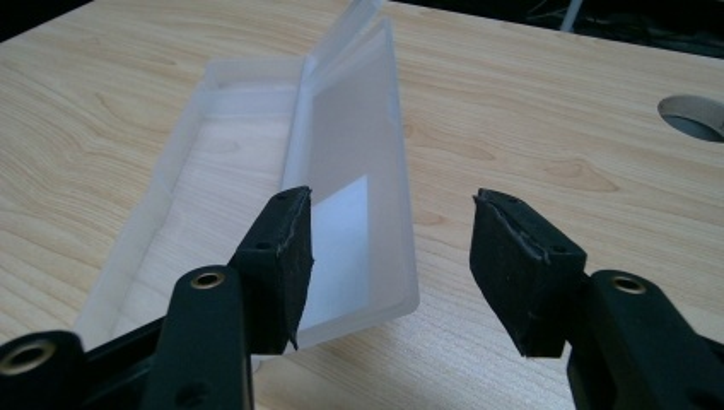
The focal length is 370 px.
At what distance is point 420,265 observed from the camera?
17.7cm

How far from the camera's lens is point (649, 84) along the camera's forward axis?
10.34 inches

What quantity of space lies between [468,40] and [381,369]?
0.274 metres

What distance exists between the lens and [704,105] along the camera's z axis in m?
0.249

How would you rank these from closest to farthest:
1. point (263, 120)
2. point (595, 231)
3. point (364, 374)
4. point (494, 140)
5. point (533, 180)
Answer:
1. point (364, 374)
2. point (595, 231)
3. point (533, 180)
4. point (494, 140)
5. point (263, 120)

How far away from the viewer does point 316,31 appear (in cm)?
33.0

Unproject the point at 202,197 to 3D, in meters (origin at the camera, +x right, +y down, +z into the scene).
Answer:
(-0.090, -0.004, 0.210)

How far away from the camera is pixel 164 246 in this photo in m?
0.189

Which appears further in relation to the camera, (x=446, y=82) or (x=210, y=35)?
(x=210, y=35)

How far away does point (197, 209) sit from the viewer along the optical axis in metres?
0.205

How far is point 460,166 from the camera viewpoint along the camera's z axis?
0.218 meters

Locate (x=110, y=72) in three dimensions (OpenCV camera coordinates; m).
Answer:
(-0.204, -0.107, 0.300)

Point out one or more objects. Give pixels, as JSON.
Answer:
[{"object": "white label", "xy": [342, 246]}]

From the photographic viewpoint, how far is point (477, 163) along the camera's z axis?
219mm

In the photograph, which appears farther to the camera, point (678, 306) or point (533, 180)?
point (533, 180)

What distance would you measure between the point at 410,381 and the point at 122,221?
0.171 metres

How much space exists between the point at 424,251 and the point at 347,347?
59mm

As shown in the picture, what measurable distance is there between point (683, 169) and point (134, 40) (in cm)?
42.8
